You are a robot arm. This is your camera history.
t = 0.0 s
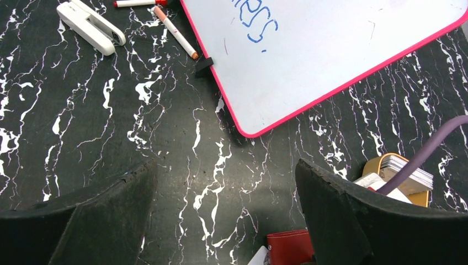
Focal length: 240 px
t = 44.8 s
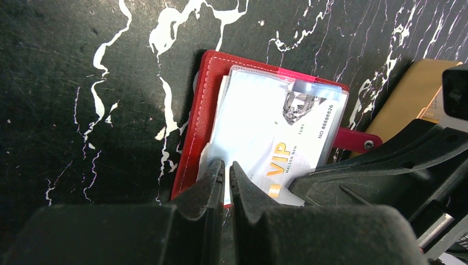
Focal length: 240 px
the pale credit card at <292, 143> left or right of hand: right
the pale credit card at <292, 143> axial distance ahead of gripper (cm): 2.0
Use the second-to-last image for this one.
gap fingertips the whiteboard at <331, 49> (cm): 23.4
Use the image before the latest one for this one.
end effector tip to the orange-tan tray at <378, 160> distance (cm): 36.1
